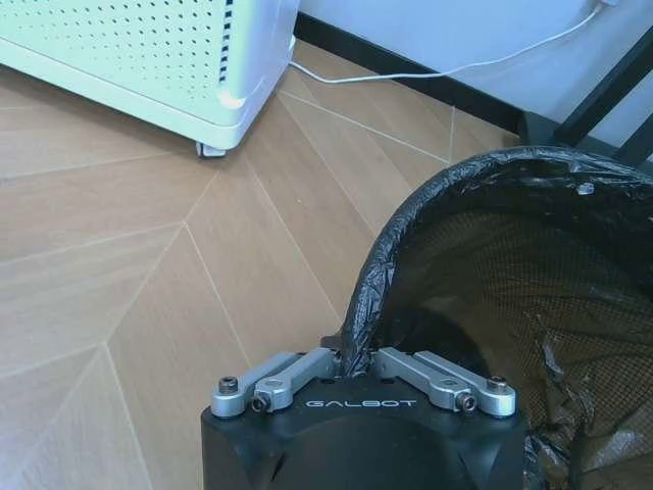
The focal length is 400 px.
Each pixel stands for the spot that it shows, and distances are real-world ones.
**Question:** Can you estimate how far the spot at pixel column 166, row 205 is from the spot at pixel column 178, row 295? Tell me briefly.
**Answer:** Somewhere around 14.9 centimeters.

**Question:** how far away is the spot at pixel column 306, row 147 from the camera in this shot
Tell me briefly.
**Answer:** It's roughly 75.3 centimeters from the lens.

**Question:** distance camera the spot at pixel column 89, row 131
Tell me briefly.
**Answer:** I'd say 61.9 centimeters.

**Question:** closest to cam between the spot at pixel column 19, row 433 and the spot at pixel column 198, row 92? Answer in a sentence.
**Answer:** It looks like the spot at pixel column 19, row 433 is nearer.

